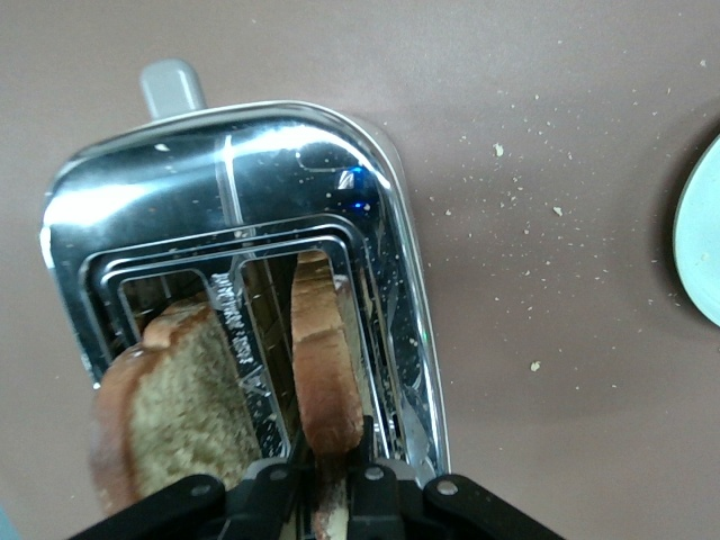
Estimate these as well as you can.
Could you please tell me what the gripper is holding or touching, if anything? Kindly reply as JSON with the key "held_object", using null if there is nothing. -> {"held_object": "bread slice"}
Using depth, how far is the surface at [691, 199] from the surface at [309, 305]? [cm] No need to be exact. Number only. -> 30
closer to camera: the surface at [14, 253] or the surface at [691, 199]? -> surface at [691, 199]
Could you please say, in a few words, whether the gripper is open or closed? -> Closed on an object
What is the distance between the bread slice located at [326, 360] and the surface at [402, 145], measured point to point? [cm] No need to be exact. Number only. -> 22
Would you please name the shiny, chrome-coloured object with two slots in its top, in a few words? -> A toaster
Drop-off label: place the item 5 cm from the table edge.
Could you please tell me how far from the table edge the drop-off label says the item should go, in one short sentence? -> The label says the item should go 5 cm from the table edge.
